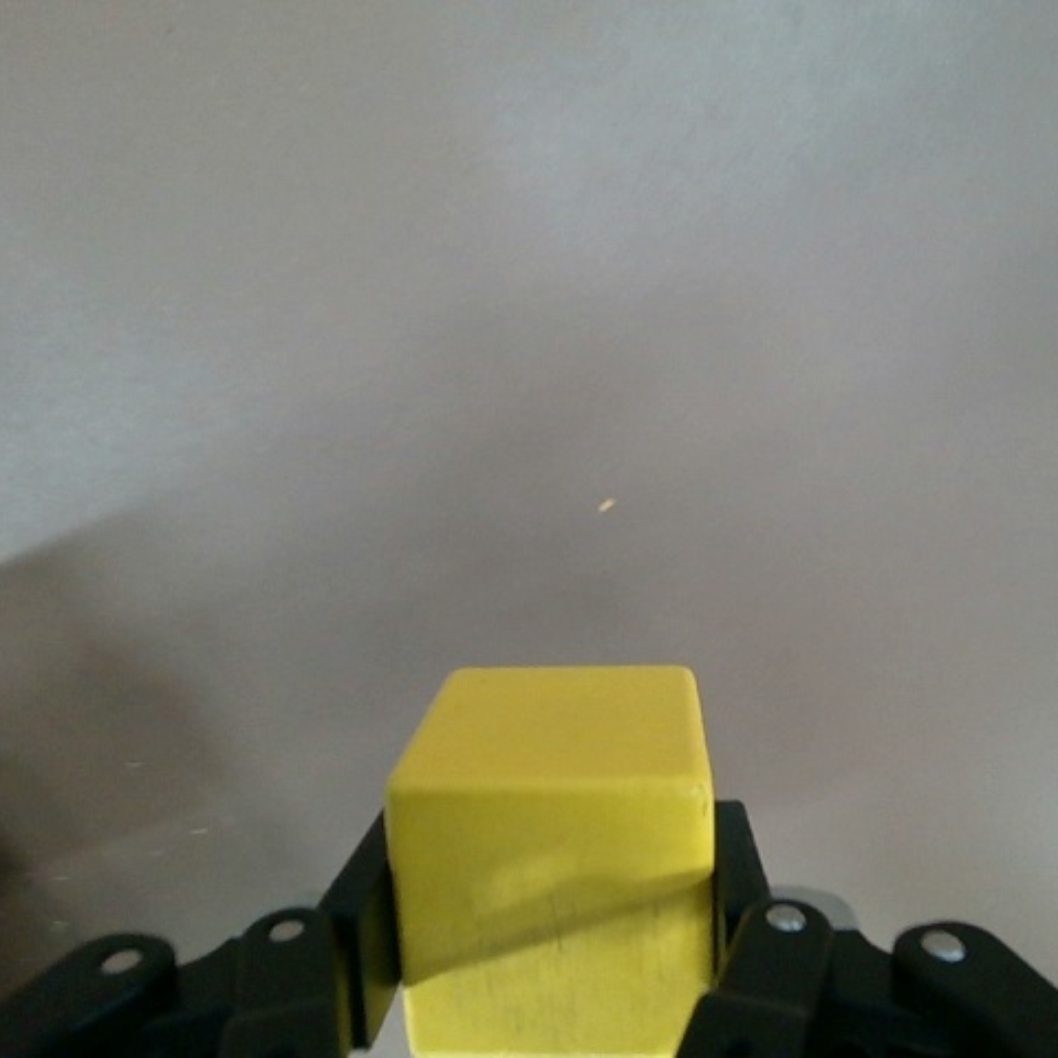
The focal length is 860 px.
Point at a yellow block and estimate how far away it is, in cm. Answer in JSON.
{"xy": [552, 803], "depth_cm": 12.7}
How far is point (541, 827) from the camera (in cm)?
12.7
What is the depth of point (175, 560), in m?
0.441
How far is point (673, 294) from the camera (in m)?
0.395
